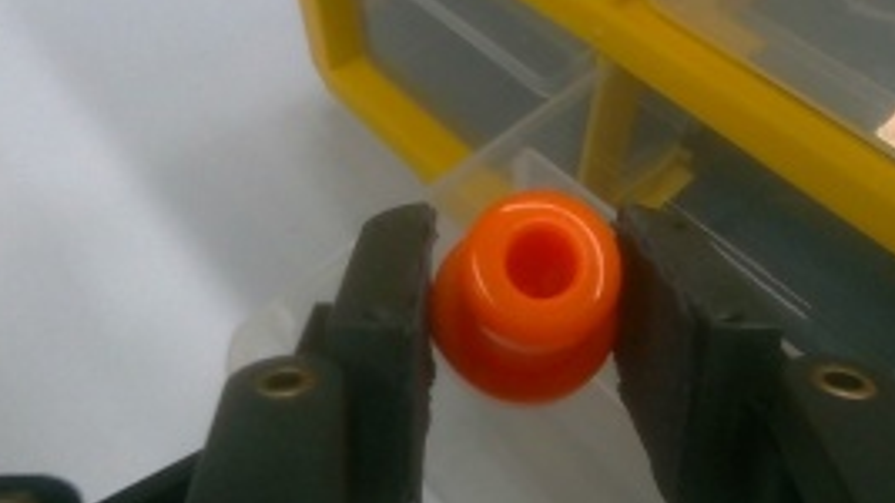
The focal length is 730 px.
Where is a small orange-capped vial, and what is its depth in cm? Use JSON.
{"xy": [531, 273], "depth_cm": 8.9}
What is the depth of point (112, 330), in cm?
25.1
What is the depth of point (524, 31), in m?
0.188
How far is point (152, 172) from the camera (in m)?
0.293
